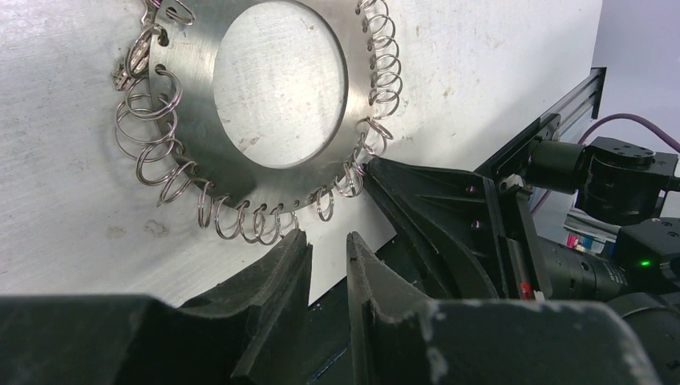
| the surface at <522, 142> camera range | 43 centimetres. |
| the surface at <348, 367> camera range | 30 centimetres. |
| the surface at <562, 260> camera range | 23 centimetres. |
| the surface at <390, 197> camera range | 23 centimetres. |
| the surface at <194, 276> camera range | 18 centimetres. |
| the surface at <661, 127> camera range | 58 centimetres. |
